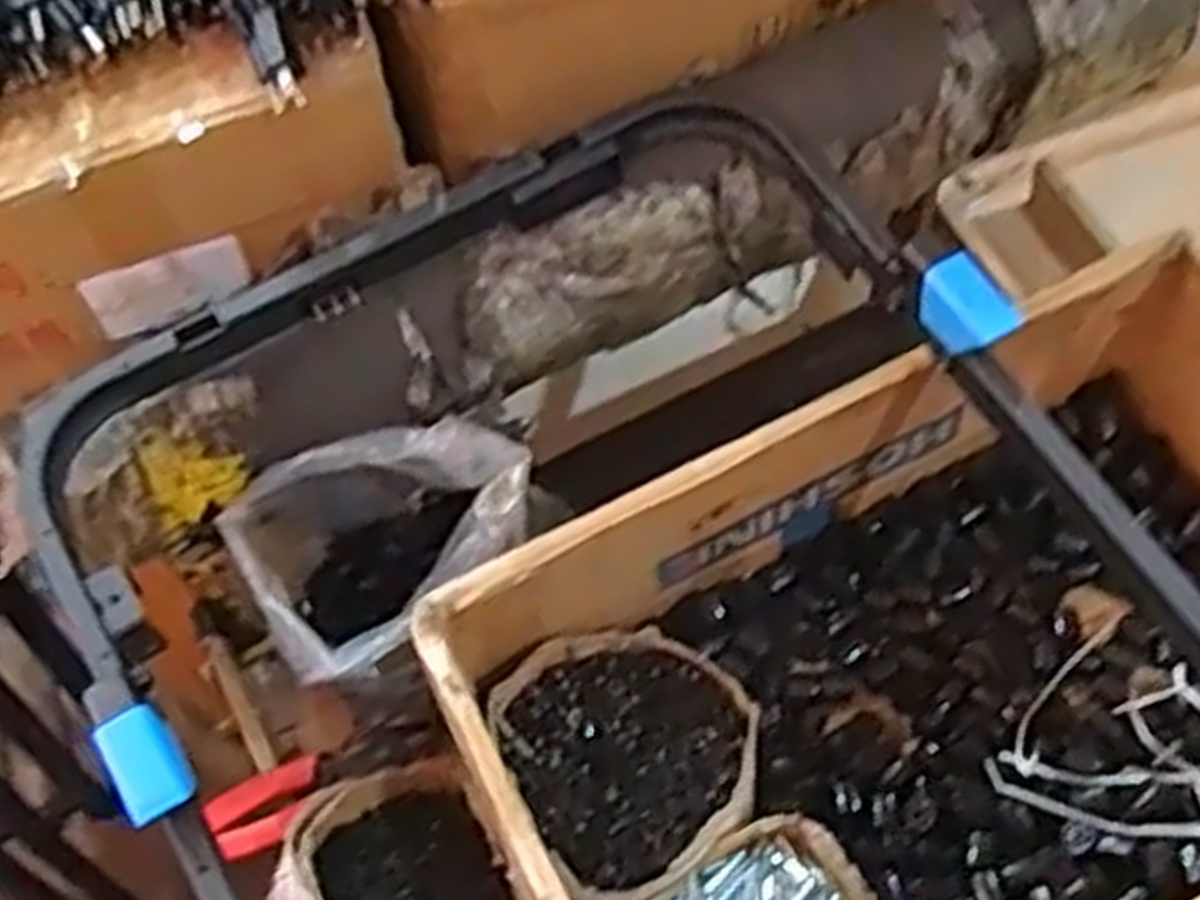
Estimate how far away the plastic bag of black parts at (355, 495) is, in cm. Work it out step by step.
Endpoints: (523, 445), (293, 675)
True size: about 20.1 cm
Size in pixels = sqrt((523 - 293)^2 + (675 - 445)^2) = 325 px
Focal length: about 1350 px
Depth = focal length * true size / size in pixels = 1350 * 20.1 / 325 = 83.5 cm
